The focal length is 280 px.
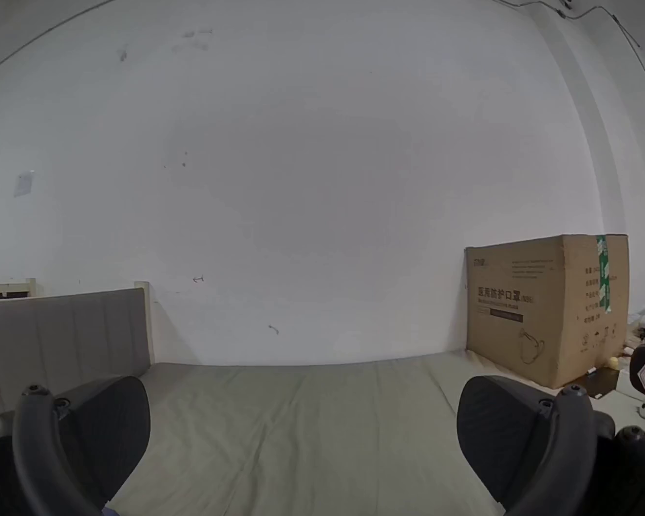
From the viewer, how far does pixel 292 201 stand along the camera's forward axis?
1.207 metres

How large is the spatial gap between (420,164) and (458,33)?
1158 mm

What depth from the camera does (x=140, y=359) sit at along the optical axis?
958 millimetres

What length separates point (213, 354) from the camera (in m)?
1.146

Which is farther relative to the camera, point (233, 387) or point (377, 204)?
point (377, 204)

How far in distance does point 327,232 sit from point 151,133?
3.435ft

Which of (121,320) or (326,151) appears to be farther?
(326,151)

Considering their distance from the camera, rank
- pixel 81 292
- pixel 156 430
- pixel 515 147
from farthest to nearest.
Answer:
1. pixel 515 147
2. pixel 81 292
3. pixel 156 430

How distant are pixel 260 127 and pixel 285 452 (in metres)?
1.284

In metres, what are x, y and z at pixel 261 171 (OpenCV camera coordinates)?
(-0.273, -0.396, 1.201)

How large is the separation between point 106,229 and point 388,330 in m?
1.475

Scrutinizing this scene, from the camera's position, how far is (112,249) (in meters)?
1.122

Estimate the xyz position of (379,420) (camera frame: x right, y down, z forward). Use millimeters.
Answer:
(162, 444, 668)

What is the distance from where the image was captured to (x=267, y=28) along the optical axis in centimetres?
123.9

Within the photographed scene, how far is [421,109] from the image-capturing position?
127.8 cm

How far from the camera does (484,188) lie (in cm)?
128.7

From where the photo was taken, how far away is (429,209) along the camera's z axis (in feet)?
4.134

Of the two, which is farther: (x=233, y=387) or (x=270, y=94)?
(x=270, y=94)

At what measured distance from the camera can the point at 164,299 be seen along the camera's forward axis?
44.79 inches

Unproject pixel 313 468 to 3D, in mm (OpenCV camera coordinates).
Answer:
(-9, 443, 475)

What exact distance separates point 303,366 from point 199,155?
1.090 m

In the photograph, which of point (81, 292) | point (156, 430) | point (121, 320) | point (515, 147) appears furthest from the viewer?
point (515, 147)

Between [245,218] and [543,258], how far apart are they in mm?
1187
